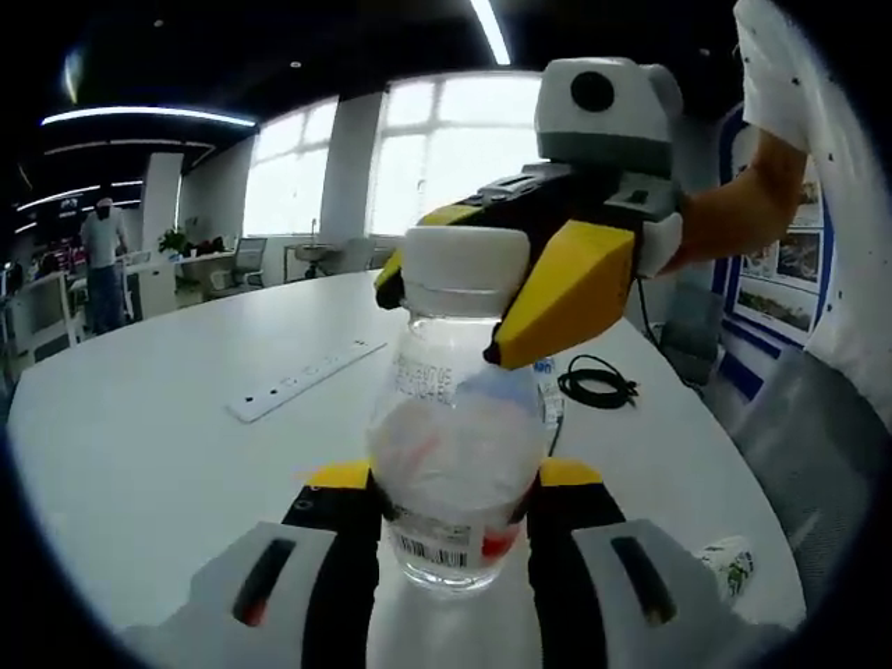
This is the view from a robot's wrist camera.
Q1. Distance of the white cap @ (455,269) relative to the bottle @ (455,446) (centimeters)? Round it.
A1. Roughly 4 cm.

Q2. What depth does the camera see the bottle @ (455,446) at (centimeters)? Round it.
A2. The bottle @ (455,446) sits about 7 cm away.

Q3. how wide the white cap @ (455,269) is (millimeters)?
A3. 21 mm or so.

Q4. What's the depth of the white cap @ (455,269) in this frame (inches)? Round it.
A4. Approximately 3 in.

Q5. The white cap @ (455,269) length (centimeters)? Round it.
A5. Approximately 3 cm.

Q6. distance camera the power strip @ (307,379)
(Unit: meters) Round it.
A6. Roughly 0.34 m.

